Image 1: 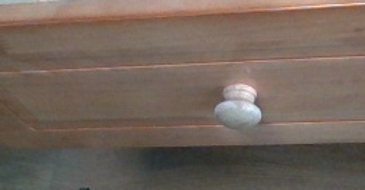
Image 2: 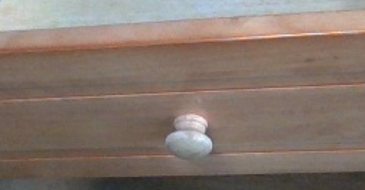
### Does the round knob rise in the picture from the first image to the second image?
No.

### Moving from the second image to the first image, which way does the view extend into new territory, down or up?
Down.

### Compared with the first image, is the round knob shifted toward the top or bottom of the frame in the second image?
Bottom.

